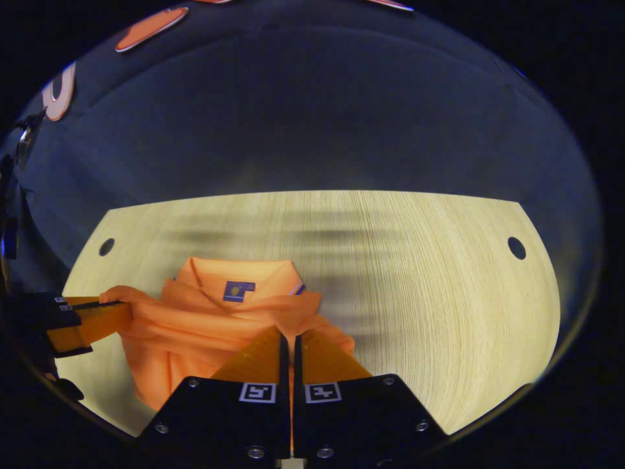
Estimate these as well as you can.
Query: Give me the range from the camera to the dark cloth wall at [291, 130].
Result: 9.6in.
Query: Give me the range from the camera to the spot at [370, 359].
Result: 7.0in.
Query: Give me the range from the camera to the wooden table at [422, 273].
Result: 9.8in.
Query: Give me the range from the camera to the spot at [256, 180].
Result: 13.2in.
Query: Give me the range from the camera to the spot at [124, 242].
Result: 12.2in.
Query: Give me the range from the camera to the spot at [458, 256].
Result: 10.2in.
